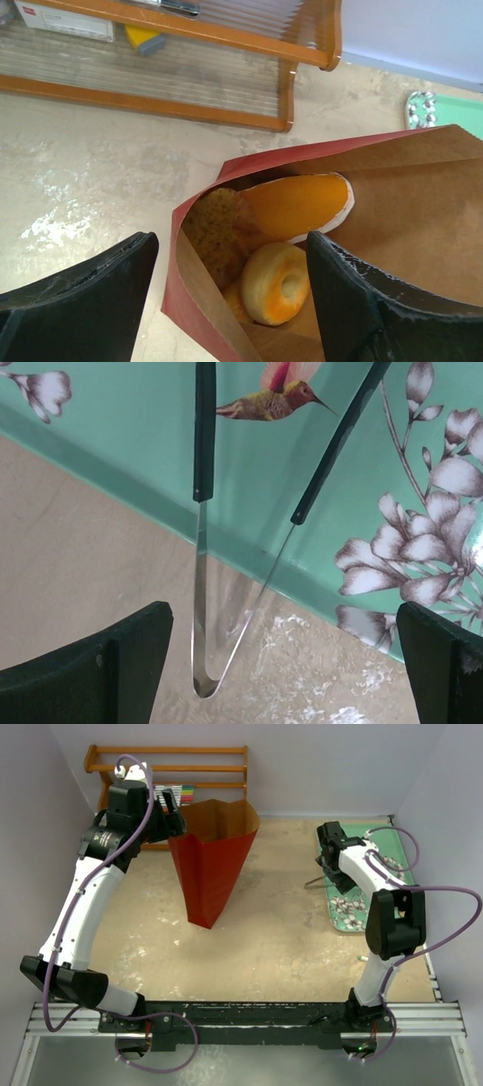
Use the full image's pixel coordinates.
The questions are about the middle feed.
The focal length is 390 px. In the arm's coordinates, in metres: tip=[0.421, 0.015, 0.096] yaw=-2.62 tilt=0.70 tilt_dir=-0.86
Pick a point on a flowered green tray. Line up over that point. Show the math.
Flowered green tray: pixel (125, 420)
Going straight down, the gripper lands at: (306, 569)
Error right in the picture ≈ -0.100 m
Error up in the picture ≈ 0.084 m
Picture right, in the arm's axes = (cos(yaw), sin(yaw)) = (cos(-2.62), sin(-2.62)) = (-0.867, -0.498)
Picture up, in the arm's axes = (-sin(yaw), cos(yaw)) = (0.498, -0.867)
Move = error right × picture right + error up × picture up = -0.100 × (-0.867, -0.498) + 0.084 × (0.498, -0.867) = (0.129, -0.023) m
Target = tip + move = (0.421, 0.015) + (0.129, -0.023) = (0.550, -0.008) m
Length of the move = √(0.129² + (-0.023)²) = 0.131 m
Lined up before moving (within 0.02 m)? 0.131 ≥ 0.02, so no
